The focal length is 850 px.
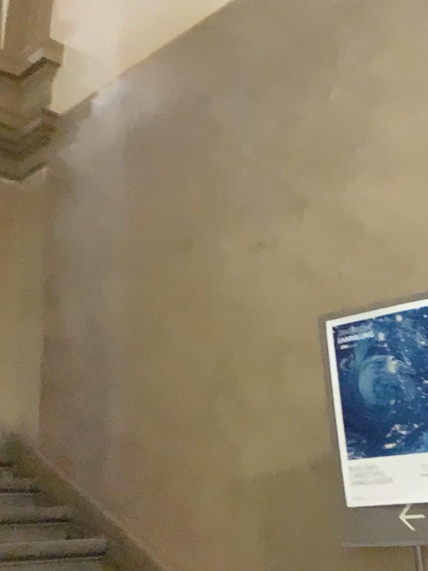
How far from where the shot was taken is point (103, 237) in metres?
4.67

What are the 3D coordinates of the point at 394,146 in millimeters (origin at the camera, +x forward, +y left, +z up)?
(3190, -684, 528)

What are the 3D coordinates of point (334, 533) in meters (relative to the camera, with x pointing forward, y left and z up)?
(3.10, -0.44, -0.89)

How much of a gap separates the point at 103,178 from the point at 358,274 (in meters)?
2.01

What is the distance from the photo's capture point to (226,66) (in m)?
4.07

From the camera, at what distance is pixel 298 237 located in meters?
3.52

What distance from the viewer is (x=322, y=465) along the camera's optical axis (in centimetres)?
321

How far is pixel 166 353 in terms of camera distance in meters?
4.09

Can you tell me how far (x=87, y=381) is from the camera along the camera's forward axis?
456 cm

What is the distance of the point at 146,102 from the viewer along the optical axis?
457 centimetres

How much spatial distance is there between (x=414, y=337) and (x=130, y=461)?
2018 mm

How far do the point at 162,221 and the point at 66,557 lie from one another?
164 centimetres

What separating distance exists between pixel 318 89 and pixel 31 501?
2.51 m

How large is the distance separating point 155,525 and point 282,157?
177 cm

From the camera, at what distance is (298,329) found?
345cm

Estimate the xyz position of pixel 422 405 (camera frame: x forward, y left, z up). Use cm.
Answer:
(256, -63, -36)

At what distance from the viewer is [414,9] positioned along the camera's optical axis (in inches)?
126
